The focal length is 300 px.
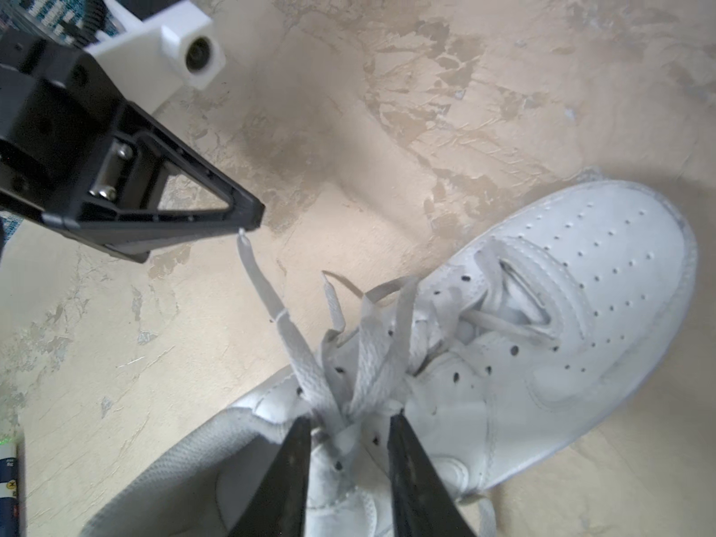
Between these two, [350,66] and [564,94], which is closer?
[564,94]

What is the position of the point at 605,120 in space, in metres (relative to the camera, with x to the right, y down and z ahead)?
(0.158, -0.089, 0.196)

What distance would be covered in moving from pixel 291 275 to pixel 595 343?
19.7 centimetres

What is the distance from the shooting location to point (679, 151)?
0.584 feet

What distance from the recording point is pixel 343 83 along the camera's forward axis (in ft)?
0.933

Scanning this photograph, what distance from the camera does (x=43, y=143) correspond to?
0.122m

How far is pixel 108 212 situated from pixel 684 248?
0.832 feet

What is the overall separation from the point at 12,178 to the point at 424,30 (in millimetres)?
298

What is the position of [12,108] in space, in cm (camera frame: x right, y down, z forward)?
(-13.3, -5.8, 11.1)

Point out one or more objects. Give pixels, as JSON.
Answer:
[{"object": "laces", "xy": [370, 363]}]

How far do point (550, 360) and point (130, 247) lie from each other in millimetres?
209

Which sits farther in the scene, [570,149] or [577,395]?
[570,149]

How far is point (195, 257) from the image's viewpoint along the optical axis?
0.969ft

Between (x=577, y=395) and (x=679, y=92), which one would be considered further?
(x=679, y=92)

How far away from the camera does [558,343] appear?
12.2 centimetres

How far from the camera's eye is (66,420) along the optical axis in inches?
11.88

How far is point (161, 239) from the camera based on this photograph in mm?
156

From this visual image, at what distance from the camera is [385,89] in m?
0.265
